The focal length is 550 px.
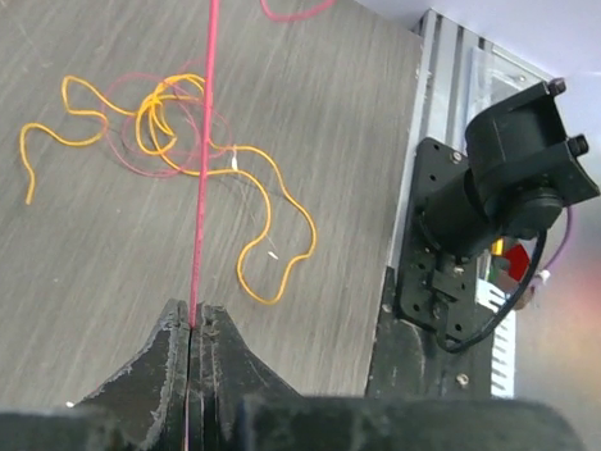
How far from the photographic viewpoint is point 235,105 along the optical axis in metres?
0.488

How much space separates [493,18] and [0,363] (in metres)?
0.642

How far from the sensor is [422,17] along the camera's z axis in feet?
2.315

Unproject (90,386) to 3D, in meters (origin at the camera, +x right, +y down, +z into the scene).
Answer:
(-0.130, 0.100, 0.324)

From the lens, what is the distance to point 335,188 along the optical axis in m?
0.494

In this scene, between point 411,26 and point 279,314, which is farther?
point 411,26

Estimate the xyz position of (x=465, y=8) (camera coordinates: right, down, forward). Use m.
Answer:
(0.187, -0.251, 0.689)

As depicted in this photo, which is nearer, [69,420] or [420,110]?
[69,420]

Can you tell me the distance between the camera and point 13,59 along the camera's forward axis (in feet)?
1.331

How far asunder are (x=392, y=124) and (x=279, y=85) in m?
0.122

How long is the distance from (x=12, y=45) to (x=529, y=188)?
398 mm

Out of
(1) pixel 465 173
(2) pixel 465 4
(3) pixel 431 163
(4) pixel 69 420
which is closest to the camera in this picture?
(4) pixel 69 420

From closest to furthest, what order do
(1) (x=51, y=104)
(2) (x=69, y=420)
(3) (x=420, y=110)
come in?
(2) (x=69, y=420), (1) (x=51, y=104), (3) (x=420, y=110)

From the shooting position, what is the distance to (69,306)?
34.0 cm

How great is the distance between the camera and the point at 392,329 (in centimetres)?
45.1

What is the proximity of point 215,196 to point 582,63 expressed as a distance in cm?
50.9

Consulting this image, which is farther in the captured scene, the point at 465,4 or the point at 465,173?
the point at 465,4

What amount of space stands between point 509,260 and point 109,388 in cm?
51.6

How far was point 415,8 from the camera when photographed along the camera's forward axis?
0.699m

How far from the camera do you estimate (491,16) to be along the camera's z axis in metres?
0.689

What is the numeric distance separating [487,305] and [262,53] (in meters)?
0.307

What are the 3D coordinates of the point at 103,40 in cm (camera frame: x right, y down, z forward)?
(-16.7, -15.7, 45.4)

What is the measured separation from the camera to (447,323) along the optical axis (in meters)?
0.468
